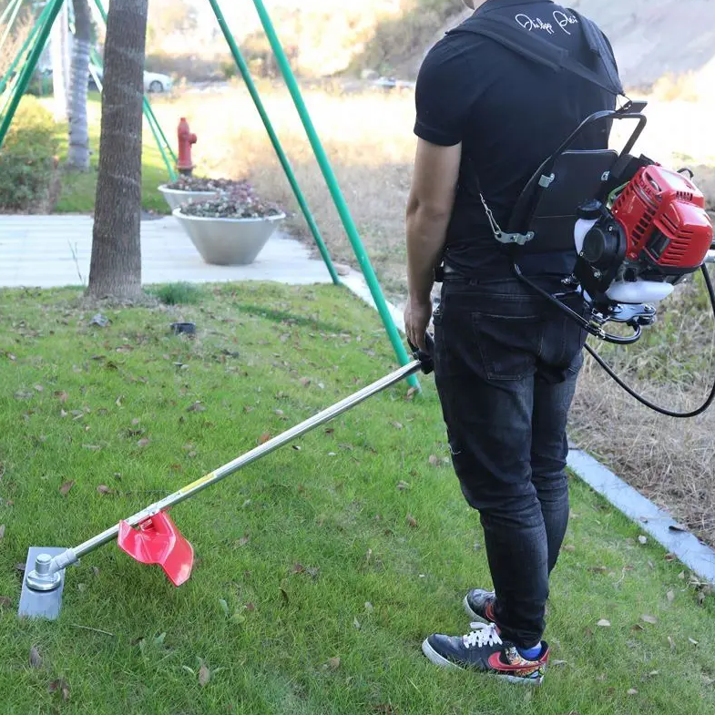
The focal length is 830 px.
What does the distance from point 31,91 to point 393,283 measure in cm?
2433

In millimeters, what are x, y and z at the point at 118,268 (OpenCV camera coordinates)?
(-1767, -661, 6131)

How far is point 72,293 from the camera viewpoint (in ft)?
22.4

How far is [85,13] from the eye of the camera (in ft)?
43.2

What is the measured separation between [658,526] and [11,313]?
4549 mm

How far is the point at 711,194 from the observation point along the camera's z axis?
32.9ft

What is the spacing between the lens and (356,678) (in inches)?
102

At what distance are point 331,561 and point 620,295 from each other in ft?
5.34

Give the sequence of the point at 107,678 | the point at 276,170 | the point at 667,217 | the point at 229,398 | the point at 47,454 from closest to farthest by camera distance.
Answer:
the point at 667,217 < the point at 107,678 < the point at 47,454 < the point at 229,398 < the point at 276,170

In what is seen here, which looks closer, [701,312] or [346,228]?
[346,228]

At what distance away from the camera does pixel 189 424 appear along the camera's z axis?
4.21 meters

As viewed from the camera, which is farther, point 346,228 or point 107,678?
point 346,228

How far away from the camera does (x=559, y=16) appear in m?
2.20

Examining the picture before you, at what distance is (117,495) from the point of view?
11.2 feet

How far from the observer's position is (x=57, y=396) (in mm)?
4333

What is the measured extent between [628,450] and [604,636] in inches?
80.3

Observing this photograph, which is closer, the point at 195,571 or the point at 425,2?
the point at 195,571

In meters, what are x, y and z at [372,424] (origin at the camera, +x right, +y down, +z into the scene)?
(0.09, 0.38, 4.65)

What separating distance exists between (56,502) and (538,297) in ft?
6.91

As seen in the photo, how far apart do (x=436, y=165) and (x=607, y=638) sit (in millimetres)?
1926

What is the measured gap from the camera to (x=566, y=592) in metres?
3.30

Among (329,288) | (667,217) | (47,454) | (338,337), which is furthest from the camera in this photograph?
(329,288)

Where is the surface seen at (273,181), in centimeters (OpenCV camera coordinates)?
(-128, -268, 1265)
